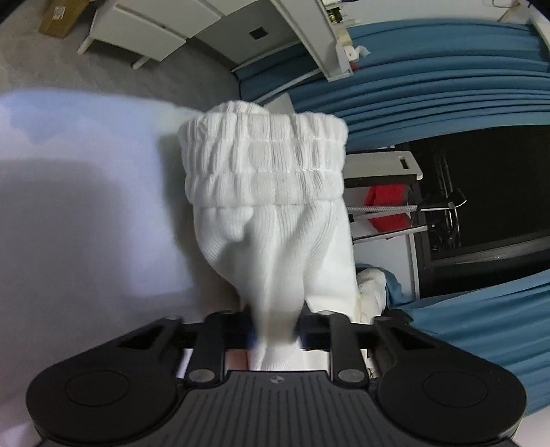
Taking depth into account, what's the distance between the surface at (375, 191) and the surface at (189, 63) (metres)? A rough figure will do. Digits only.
1.3
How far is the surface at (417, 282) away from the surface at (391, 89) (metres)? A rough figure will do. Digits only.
1.3
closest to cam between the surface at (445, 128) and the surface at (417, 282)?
surface at (445, 128)
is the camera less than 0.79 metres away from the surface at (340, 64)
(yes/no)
no
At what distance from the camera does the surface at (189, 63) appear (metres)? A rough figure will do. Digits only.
1.2
